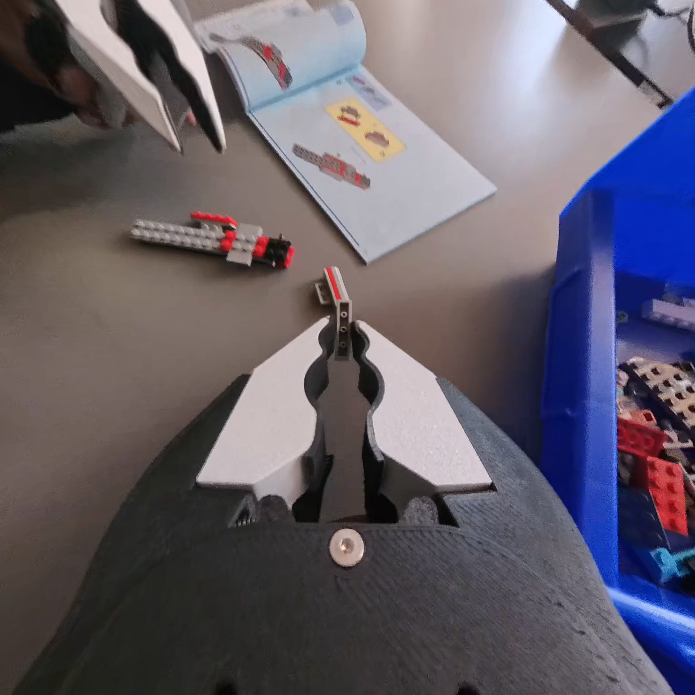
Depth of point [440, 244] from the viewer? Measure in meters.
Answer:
0.216 meters
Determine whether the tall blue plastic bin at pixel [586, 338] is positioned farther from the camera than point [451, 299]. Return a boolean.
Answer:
false
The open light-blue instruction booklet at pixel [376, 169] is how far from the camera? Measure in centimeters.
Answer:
24.2 centimeters
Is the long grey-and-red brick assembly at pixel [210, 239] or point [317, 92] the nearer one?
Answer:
the long grey-and-red brick assembly at pixel [210, 239]
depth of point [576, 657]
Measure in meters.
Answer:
0.040 meters
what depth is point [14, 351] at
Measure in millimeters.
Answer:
191 millimeters
